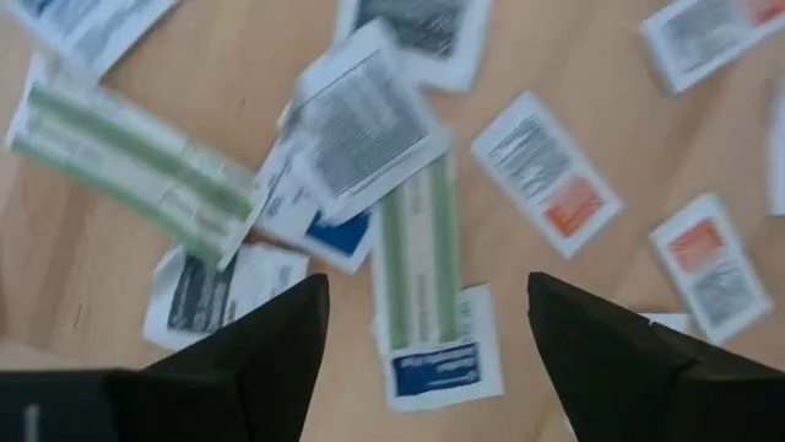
<question>Turn the image a quarter turn counterclockwise. Which of the orange-print packet located at <696, 241> or the green strip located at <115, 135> would then be further left? Format: JSON</question>
<answer>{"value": "the green strip"}</answer>
<question>Would shifting the gripper slightly leftward, as seen by the camera, bring it nearer to the orange-print packet located at <696, 241>? Format: JSON</question>
<answer>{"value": "no"}</answer>
<question>Would pushing the green strip toward the gripper mean moving it leftward in the camera's view? Format: JSON</question>
<answer>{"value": "no"}</answer>
<question>If I nudge the green strip horizontally to decrease its separation from the gripper, does it move left or right? Format: JSON</question>
<answer>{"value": "right"}</answer>
